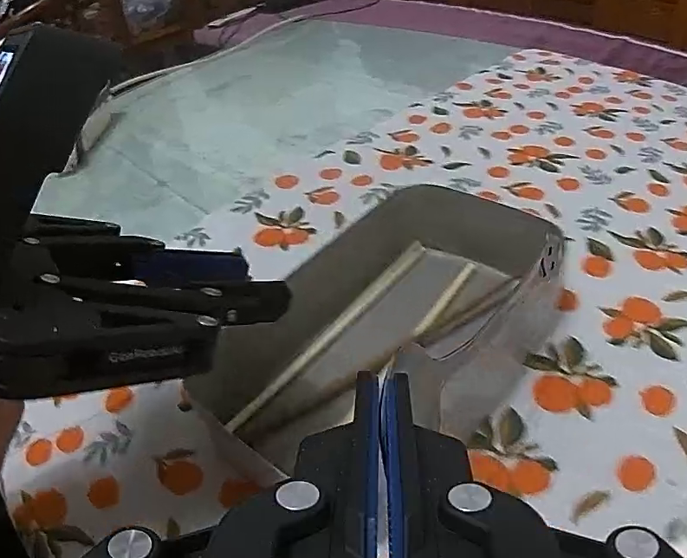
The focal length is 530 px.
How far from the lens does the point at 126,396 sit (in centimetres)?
31.2

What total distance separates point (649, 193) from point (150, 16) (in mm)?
1808

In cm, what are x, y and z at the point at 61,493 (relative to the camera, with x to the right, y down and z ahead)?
(-16.5, 12.4, 26.1)

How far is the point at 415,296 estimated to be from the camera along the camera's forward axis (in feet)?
1.120

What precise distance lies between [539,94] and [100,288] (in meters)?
0.555

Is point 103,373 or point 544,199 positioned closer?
point 103,373

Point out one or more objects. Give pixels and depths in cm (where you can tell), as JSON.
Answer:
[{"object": "metal spoon", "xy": [417, 364]}, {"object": "grey metal tray", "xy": [463, 210], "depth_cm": 33.8}]

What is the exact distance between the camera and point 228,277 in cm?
25.5

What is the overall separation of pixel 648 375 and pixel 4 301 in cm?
30.4

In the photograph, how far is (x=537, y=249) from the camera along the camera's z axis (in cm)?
30.9

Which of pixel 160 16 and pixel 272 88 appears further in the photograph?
pixel 160 16

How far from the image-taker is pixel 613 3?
108.3cm

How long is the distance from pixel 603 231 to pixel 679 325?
0.104 metres

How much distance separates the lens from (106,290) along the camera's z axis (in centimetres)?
16.9

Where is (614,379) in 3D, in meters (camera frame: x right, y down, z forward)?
(0.150, 0.057, 0.267)

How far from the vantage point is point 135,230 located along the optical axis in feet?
1.552

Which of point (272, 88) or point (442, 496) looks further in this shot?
point (272, 88)

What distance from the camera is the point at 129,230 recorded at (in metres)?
0.475
